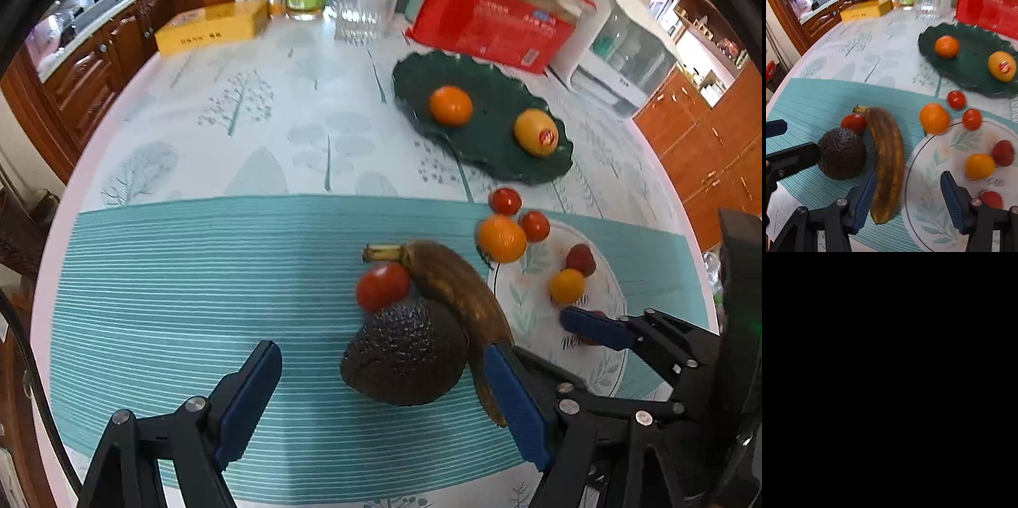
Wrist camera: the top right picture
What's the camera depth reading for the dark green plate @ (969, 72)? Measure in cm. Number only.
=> 21.6
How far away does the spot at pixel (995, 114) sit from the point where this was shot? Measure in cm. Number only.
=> 17.9
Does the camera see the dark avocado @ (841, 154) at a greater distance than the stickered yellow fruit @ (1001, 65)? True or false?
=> False
